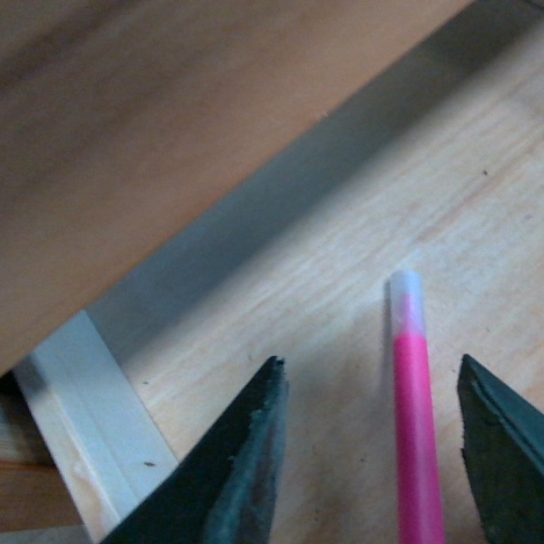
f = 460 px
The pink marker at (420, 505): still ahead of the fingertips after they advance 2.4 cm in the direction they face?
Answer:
No.
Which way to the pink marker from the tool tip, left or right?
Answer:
Right.
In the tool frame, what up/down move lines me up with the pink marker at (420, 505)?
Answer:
Down: 5.9 cm.
